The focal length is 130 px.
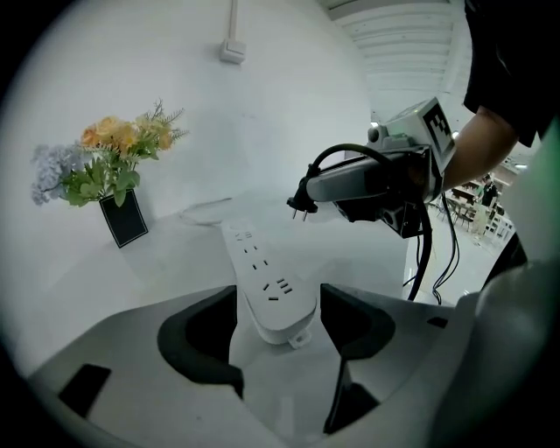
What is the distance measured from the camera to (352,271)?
0.594 feet

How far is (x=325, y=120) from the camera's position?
0.76 metres

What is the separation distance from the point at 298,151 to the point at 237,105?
0.40 metres

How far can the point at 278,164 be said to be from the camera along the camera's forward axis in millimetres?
619

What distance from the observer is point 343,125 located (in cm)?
92.9

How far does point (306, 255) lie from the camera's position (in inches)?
8.51

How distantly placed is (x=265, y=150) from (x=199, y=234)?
458 millimetres

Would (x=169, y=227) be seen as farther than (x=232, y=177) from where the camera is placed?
No

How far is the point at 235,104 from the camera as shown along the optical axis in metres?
0.38

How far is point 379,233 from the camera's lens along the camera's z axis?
0.28 meters

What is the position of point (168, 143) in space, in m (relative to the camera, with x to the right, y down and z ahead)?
(-0.243, -0.174, 0.208)

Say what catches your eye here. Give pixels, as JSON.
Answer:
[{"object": "power strip", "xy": [262, 271]}, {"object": "black vase", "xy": [123, 218]}]

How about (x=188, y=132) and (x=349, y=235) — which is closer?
(x=349, y=235)

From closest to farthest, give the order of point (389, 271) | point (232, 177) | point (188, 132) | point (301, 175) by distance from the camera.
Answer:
1. point (389, 271)
2. point (188, 132)
3. point (232, 177)
4. point (301, 175)

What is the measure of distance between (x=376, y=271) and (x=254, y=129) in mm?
611

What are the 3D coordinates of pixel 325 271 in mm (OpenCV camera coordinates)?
(67, 73, 184)

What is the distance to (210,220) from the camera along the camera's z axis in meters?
0.33

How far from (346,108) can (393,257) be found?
4.481 feet
